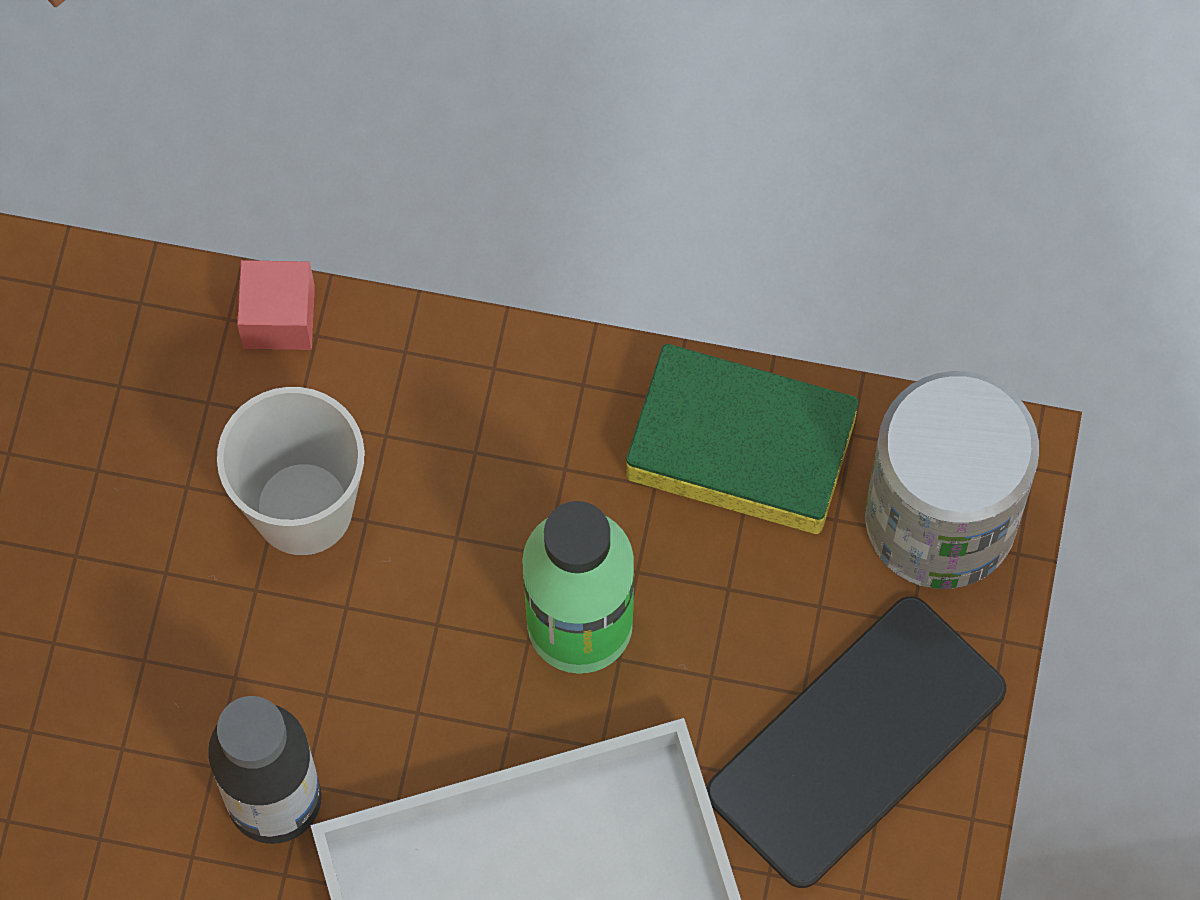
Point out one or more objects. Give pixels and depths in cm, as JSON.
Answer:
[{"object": "bottle", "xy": [578, 588], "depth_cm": 176.1}]

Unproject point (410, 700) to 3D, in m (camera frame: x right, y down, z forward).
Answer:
(-0.091, 0.120, 1.861)

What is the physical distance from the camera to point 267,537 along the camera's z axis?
186.2 centimetres

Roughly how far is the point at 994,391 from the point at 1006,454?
0.102ft

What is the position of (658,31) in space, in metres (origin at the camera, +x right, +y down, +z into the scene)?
(0.041, -0.295, 2.740)

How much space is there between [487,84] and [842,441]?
0.911m

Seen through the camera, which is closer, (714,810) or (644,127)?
(714,810)

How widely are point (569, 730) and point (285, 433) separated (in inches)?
7.75

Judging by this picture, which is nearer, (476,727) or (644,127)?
(476,727)

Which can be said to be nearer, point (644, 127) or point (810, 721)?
point (810, 721)

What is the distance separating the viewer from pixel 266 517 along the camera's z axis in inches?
71.31

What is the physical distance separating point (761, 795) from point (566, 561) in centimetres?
17.5

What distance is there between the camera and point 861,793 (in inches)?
72.31

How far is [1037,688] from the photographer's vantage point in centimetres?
258.0

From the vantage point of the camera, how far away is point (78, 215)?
269.5cm

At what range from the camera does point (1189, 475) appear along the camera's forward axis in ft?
8.625

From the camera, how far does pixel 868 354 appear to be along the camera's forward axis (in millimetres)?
2659

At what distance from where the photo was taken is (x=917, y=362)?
2.657 meters
